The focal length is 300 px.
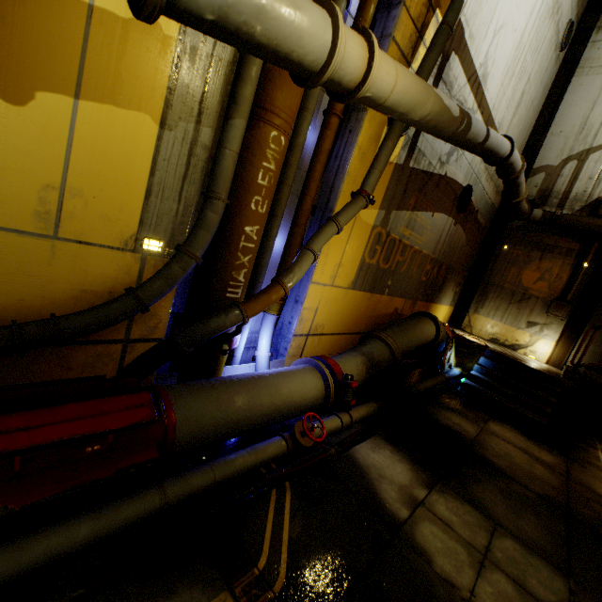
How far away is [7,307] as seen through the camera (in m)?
2.67

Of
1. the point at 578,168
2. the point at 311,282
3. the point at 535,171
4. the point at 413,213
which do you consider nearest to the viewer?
the point at 311,282

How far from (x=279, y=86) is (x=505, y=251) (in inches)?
454

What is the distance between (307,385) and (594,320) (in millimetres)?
10997

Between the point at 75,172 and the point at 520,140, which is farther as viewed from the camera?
the point at 520,140

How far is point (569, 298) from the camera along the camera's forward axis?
10.3 metres

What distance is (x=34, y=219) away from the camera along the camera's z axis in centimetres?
258

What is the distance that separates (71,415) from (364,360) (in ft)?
14.5

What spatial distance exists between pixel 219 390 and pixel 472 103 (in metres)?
8.58

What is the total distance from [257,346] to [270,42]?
4.06m

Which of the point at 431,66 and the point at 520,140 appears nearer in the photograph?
the point at 431,66

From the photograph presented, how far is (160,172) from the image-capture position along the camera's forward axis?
123 inches

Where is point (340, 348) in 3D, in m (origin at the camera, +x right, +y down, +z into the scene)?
(0.94, 1.12, 7.10)

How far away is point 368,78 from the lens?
2934mm

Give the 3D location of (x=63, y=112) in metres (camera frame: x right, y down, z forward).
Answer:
(-1.95, -1.55, 2.47)

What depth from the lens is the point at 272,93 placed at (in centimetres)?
343

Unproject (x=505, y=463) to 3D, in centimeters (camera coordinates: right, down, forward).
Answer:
(370, 294, 545)

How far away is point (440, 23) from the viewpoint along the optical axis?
16.0 feet

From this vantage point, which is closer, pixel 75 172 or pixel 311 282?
pixel 75 172

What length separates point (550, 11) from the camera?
8.48 metres

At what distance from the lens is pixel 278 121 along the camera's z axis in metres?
3.56

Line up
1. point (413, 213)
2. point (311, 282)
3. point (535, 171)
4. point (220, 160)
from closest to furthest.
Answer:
point (220, 160) < point (311, 282) < point (413, 213) < point (535, 171)

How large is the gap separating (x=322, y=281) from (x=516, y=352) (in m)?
9.53
